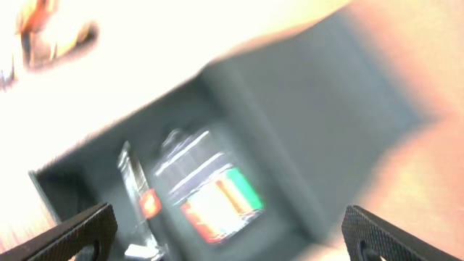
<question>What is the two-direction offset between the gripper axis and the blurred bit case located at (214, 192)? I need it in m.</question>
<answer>left 0.019 m, down 0.107 m</answer>
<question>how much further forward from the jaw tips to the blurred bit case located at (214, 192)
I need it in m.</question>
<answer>roughly 0.144 m</answer>
